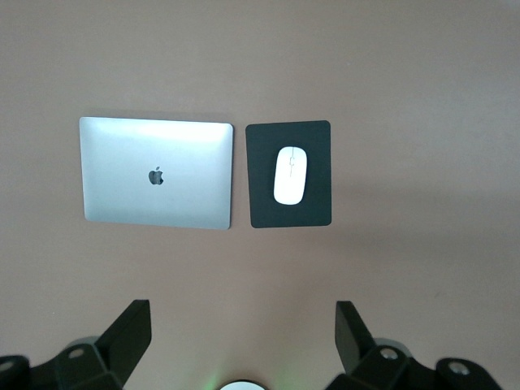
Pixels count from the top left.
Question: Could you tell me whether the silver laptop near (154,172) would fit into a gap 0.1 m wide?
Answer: No.

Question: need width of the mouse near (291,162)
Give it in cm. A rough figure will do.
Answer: 6 cm or so.

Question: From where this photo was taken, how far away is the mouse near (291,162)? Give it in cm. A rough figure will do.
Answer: Around 60 cm.

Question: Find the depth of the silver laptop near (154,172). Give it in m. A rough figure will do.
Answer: 0.63 m.

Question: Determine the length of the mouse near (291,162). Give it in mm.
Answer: It comes to about 112 mm.

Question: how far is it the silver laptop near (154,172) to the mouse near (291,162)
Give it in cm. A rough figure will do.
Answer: roughly 27 cm

